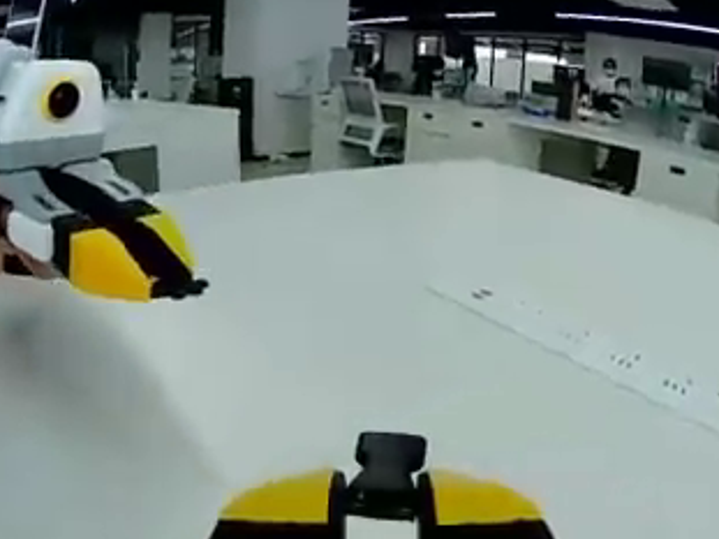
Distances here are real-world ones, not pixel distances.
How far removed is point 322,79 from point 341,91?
816 millimetres

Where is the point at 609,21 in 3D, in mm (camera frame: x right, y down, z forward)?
(2735, -2745, 4384)

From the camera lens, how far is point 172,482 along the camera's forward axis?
0.195 m

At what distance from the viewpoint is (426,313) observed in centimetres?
36.7

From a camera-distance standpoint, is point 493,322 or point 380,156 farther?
point 380,156

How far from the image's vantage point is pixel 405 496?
121 millimetres

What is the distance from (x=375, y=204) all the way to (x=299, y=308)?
1.123ft

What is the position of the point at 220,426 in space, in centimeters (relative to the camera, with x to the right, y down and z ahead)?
(-7.1, 8.0, 23.4)

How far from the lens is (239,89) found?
15.561 ft

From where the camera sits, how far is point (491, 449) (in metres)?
0.226

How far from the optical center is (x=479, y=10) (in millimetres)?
4860

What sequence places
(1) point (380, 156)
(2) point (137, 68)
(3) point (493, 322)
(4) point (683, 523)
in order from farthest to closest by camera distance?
(2) point (137, 68), (1) point (380, 156), (3) point (493, 322), (4) point (683, 523)

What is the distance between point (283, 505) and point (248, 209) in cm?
56.2

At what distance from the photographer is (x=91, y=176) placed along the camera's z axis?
0.266 metres

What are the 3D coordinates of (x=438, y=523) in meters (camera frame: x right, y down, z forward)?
(0.015, 0.050, 0.086)

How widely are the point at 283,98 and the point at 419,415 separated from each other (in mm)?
4858

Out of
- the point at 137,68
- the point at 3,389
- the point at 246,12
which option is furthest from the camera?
the point at 137,68

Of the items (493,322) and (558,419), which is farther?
(493,322)

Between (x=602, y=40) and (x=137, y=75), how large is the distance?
5.372 m

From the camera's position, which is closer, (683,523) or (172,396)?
(683,523)

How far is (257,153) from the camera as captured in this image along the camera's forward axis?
4872mm

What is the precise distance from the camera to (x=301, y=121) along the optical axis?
4.807m

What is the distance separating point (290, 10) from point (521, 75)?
2515mm
